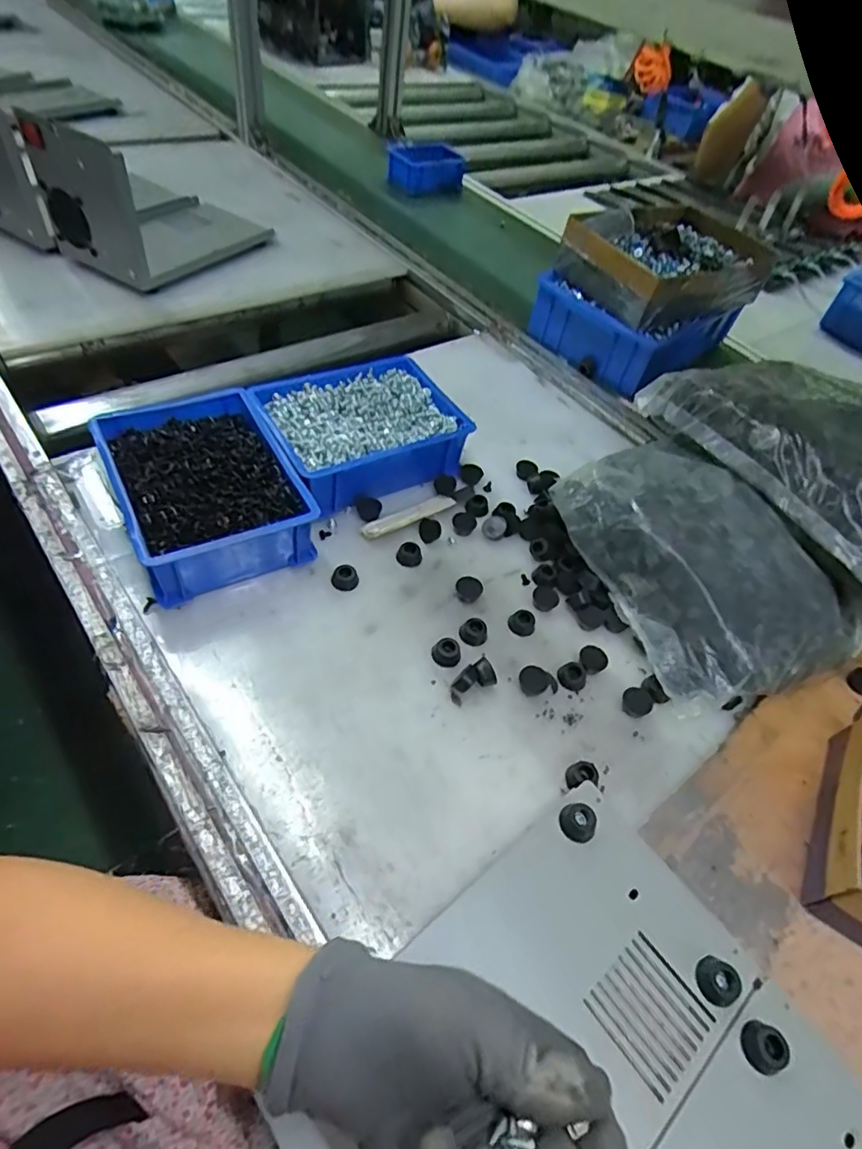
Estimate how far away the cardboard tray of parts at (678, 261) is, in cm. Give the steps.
Opposite edges: (554, 266), (774, 265)
Actual span ≈ 29.9 cm
Apparent span = √((774 − 554)² + (266 − 265)²) = 220 px
Focal length ≈ 580 px
Depth = focal length × actual span ÷ apparent span = 580 × 29.9 ÷ 220 = 78.8 cm
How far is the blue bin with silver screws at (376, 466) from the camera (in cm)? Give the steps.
Opposite edges: (300, 476), (472, 420)
Actual span ≈ 19.8 cm
Apparent span = √((472 − 300)² + (476 − 420)²) = 181 px
Depth = focal length × actual span ÷ apparent span = 580 × 19.8 ÷ 181 = 63.4 cm
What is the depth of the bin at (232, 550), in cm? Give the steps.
Opposite edges: (178, 400), (245, 581)
Actual span ≈ 18.4 cm
Apparent span = √((245 − 178)² + (581 − 400)²) = 193 px
Depth = focal length × actual span ÷ apparent span = 580 × 18.4 ÷ 193 = 55.3 cm
